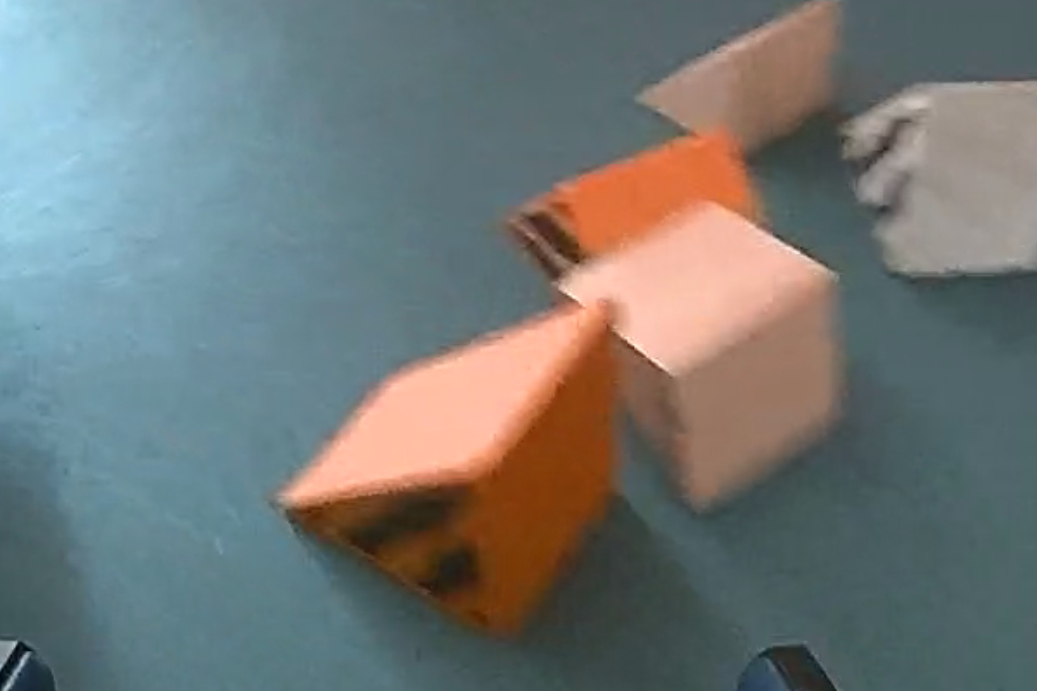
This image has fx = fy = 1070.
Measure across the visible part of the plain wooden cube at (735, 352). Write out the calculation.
Real size ≈ 3.9 cm
Endpoints: (663, 226), (794, 454)
Size in the image = √((794 - 663)² + (454 - 226)²) = 263 px
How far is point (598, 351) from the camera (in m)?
0.125
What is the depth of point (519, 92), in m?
0.226
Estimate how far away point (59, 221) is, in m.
0.226
